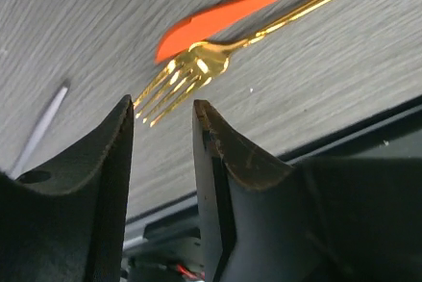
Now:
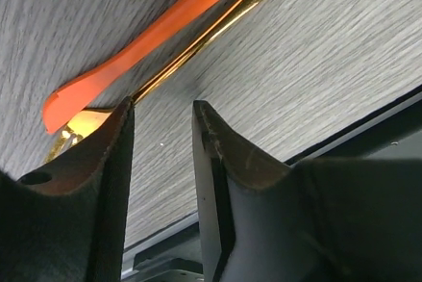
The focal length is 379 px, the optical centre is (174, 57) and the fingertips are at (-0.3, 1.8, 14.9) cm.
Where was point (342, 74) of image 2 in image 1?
out of view
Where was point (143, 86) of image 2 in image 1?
[268, 25]
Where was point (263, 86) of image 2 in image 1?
[370, 41]
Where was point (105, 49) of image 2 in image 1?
out of view
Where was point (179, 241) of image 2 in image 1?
[193, 214]
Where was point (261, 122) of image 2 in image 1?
[351, 79]
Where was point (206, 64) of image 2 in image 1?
[332, 11]
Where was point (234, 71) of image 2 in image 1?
[352, 22]
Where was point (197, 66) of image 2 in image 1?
[324, 12]
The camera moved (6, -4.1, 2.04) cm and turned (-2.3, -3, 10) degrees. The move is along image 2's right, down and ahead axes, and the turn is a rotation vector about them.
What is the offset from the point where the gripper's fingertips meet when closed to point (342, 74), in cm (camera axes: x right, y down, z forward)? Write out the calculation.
In image 1: out of view, so can't triangulate
Depth by eye ≈ 13.6 cm
Right of the camera = (x − centre x) × depth ÷ focal length = (342 − 174) × 13.6 ÷ 379 = 6.0 cm
Down from the camera = (y − centre y) × depth ÷ focal length = (74 − 57) × 13.6 ÷ 379 = 0.6 cm
Offset = (right, down, depth) − fingertips = (6.0, 0.6, 13.6) − (-0.3, 1.8, 14.9) = (6.3, -1.2, -1.3) cm
If I closed now, would that point be between the fingertips? no
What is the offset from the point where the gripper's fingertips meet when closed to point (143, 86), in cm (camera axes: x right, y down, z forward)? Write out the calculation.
In image 1: (268, 25)
Lens distortion: small
With the camera's turn undone = (268, 25) rotated by (2.3, 3, -10) degrees = (281, -9)
Disparity in x = 281 − 143 = 138 px
Pixels from centre = 281 − 174 = 107 px
Depth = (focal length × move right − pixels from centre × move ahead) ÷ disparity = (379 × 6 − 107 × 2.04) ÷ 138 = (2274 − 218.28) ÷ 138 = 2055.72 ÷ 138 = 14.9 cm
Right of the camera = (x − centre x) × depth ÷ focal length = (143 − 174) × 14.9 ÷ 379 = -1.2 cm
Down from the camera = (y − centre y) × depth ÷ focal length = (86 − 57) × 14.9 ÷ 379 = 1.1 cm
Offset = (right, down, depth) − fingertips = (-1.2, 1.1, 14.9) − (-0.3, 1.8, 14.9) = (-0.9, -0.7, 0.0) cm
If I closed now, would that point be between the fingertips? maybe
